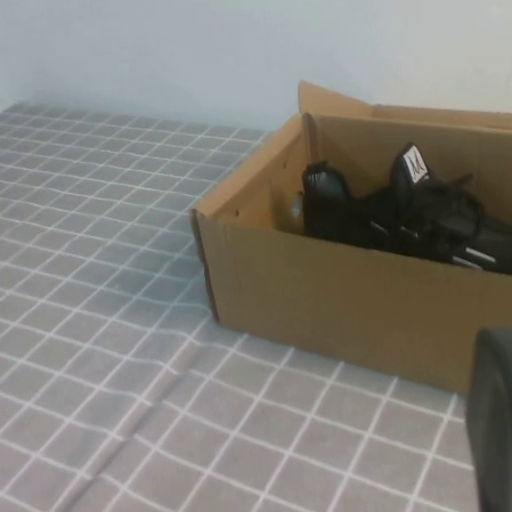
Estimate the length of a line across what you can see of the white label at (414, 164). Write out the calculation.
Real span ≈ 2.9 cm
Edges: (408, 149), (421, 178)
Span in pixels = √((421 - 408)² + (178 - 149)²) = 32 px
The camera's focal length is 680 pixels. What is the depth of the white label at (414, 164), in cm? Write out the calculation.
Depth = focal length × real span / span in pixels = 680 × 2.9 / 32 = 61.6 cm
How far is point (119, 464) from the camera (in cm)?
53.4
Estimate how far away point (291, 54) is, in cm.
92.5
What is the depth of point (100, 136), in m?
1.080
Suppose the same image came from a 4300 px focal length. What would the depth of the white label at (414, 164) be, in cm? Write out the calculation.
Depth = focal length × real span / span in pixels = 4300 × 2.9 / 32 = 389.7 cm
